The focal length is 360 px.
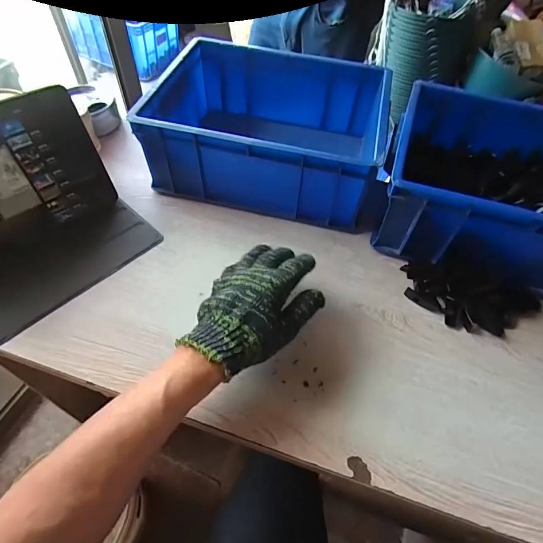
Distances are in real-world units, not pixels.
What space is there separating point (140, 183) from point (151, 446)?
1.378ft

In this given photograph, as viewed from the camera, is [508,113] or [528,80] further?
[528,80]

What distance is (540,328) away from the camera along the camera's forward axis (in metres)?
0.46

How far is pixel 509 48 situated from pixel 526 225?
3.964ft

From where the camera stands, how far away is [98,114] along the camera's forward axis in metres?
0.63

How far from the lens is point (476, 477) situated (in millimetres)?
364

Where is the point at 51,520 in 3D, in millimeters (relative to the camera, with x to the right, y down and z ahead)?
(-157, 178, 260)

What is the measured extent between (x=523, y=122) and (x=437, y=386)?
1.454 feet

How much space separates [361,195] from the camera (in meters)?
0.49

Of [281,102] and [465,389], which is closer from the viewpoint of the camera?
[465,389]

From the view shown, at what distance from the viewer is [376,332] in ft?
1.48

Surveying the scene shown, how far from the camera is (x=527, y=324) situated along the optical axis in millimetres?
457

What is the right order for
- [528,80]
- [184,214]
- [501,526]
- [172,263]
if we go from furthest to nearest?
[528,80], [184,214], [172,263], [501,526]

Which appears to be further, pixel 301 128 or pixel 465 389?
pixel 301 128

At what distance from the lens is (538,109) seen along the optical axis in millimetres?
563

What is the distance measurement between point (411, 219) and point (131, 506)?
787 millimetres

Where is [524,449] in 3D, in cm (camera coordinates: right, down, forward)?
(26.4, 18.6, 38.1)

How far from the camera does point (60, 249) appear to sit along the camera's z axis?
62.2 cm

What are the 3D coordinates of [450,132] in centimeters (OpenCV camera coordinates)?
(28.8, -22.4, 58.5)

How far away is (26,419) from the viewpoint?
1057mm

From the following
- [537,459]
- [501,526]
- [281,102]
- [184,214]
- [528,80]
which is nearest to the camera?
[501,526]

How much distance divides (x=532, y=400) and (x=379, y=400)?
0.17 metres

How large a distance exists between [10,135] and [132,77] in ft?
2.09
